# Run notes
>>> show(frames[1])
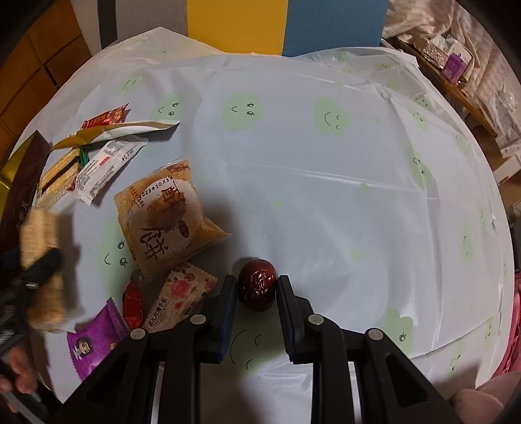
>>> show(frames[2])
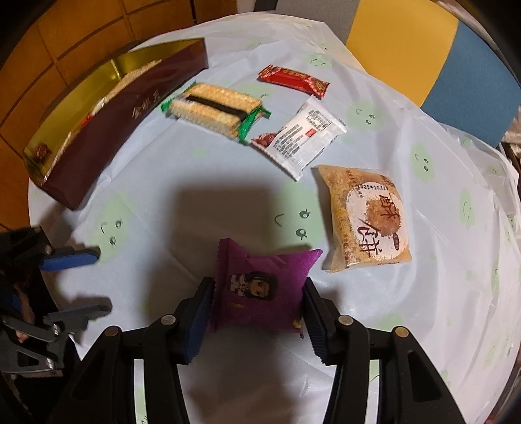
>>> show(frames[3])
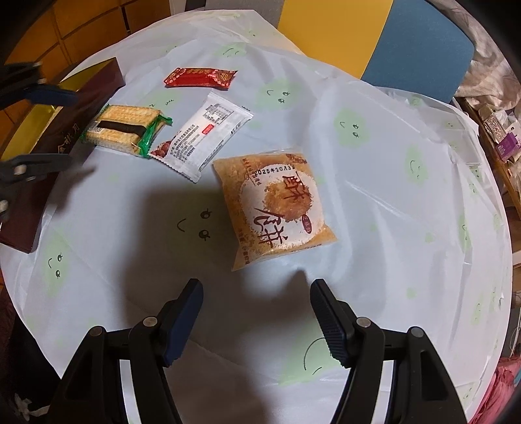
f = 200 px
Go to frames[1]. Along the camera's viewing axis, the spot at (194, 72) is 205 mm out.
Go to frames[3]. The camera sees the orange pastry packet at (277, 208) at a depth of 122 mm.
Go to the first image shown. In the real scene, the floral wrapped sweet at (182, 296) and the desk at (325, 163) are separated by 156 mm, point to point.
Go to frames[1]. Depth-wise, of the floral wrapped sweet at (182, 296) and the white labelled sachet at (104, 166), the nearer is the floral wrapped sweet.
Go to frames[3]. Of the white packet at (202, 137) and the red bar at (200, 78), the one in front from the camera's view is the white packet.
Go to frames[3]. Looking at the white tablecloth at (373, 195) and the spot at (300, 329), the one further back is the white tablecloth at (373, 195).
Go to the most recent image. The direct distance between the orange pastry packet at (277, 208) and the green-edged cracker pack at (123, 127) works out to 155 mm.
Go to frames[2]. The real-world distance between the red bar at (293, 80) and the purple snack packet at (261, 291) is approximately 218 mm.
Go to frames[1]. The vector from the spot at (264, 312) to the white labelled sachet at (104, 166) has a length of 187 mm.
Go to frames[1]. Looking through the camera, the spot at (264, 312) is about 123 mm away.
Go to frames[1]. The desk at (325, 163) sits 164 mm from the camera.
